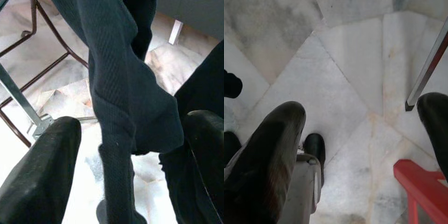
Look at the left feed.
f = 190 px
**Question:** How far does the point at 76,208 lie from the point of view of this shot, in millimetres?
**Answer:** The depth is 721 millimetres.

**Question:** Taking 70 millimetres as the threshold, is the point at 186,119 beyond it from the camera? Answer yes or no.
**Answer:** Yes

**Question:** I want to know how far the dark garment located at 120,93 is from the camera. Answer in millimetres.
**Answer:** The depth is 75 millimetres.

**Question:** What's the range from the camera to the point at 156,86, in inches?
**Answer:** It's about 4.4 inches away.

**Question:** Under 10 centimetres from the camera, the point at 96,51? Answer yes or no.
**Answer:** Yes

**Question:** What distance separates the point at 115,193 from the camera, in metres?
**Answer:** Looks like 0.071 metres.

